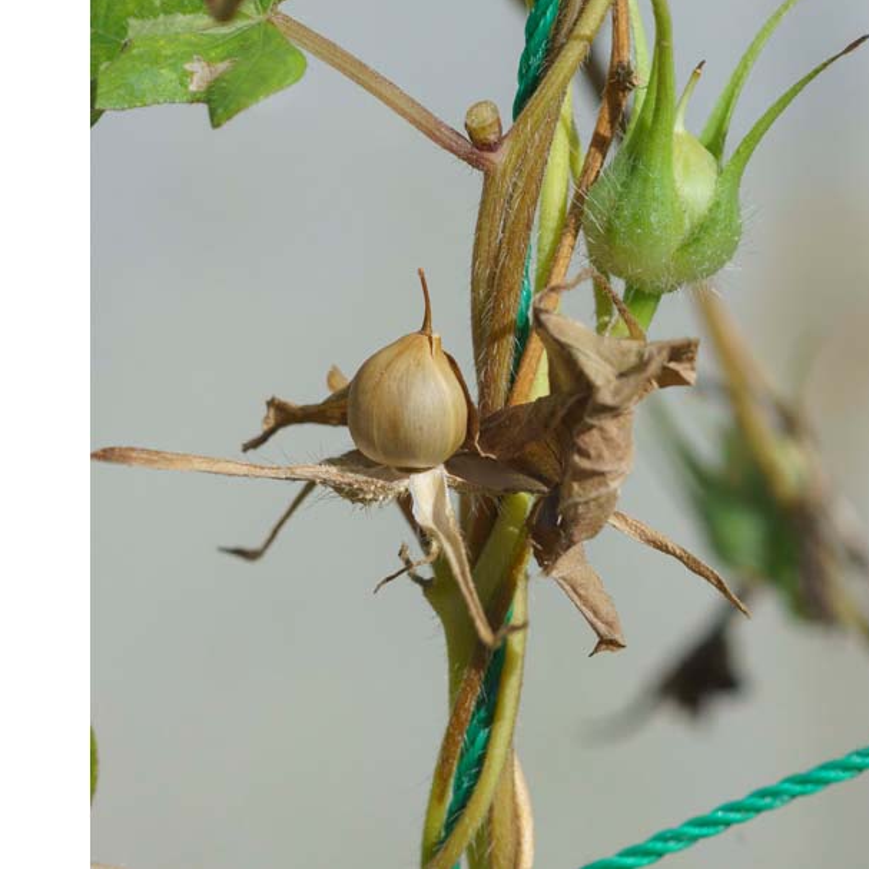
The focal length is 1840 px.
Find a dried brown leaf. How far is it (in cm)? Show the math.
Position in the image: (600, 413)
Endpoints: (574, 544), (614, 338)
Size in pixels = √((614 - 574)² + (544 - 338)²) = 210 px
Real size ≈ 1.6 cm
Depth = focal length · real size / size in pixels = 1840 · 1.6 / 210 = 14.0 cm
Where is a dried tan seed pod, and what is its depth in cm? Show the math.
Position in the image: (410, 401)
Endpoints: (401, 470), (424, 271)
Size in pixels = √((424 - 401)² + (470 - 271)²) = 200 px
Real size ≈ 1.6 cm
Depth = focal length · real size / size in pixels = 1840 · 1.6 / 200 = 14.7 cm
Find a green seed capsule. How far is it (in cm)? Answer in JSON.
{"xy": [679, 171], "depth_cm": 16.1}
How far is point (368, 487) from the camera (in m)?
0.148
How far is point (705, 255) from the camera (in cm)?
16.4
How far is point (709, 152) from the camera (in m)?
0.164
